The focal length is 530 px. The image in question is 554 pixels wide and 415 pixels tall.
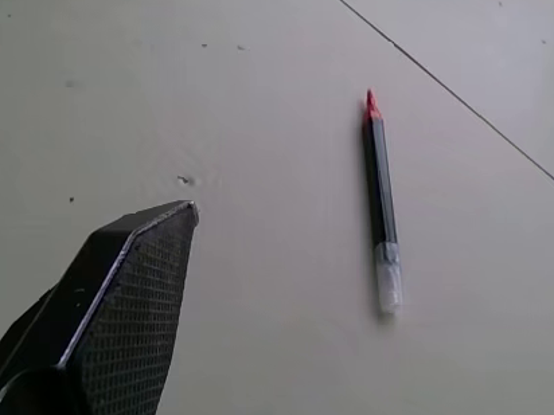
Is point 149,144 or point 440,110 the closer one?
point 149,144

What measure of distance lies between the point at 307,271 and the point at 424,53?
0.207 m

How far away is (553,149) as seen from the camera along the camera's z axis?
0.345 m

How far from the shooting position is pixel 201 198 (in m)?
0.245

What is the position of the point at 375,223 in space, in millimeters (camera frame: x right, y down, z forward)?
(49, 8, 261)

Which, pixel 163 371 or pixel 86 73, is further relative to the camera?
pixel 86 73

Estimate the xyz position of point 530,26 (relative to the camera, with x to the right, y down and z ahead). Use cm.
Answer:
(21.5, -15.4, 43.3)

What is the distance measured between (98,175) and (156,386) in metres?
0.171

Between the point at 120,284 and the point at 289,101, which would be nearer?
the point at 120,284

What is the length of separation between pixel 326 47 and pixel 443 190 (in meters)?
0.120

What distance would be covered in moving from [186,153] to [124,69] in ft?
0.203

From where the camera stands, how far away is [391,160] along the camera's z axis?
29.3cm

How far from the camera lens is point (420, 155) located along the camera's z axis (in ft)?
0.993

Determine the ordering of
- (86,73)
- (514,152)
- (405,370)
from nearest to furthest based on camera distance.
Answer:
(405,370)
(86,73)
(514,152)

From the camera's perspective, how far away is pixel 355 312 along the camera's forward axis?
0.762 ft

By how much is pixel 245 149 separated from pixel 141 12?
0.359 feet

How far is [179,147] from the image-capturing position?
258 millimetres

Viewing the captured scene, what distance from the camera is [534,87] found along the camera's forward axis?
0.380 metres

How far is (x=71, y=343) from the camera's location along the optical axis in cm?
6.1

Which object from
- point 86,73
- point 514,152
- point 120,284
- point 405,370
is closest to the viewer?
point 120,284

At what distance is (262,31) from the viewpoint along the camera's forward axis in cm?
32.8

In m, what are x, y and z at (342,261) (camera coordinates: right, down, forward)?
(0.030, 0.025, 0.246)

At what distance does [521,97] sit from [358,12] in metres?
0.131
